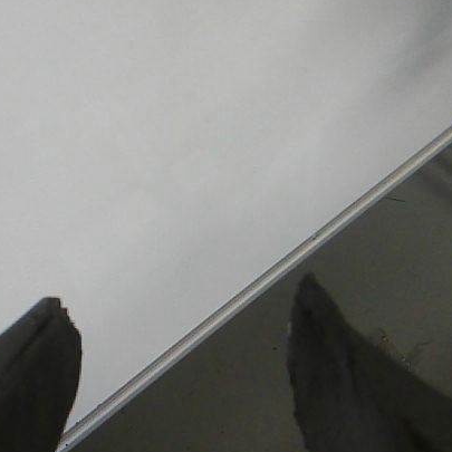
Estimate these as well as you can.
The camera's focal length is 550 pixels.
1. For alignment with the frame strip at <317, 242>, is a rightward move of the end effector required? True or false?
true
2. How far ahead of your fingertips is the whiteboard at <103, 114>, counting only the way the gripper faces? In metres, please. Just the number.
0.271
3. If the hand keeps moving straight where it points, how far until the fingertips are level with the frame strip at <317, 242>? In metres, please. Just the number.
0.346
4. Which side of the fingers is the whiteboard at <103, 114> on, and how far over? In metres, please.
0.049 left
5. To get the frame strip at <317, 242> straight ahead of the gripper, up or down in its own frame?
down
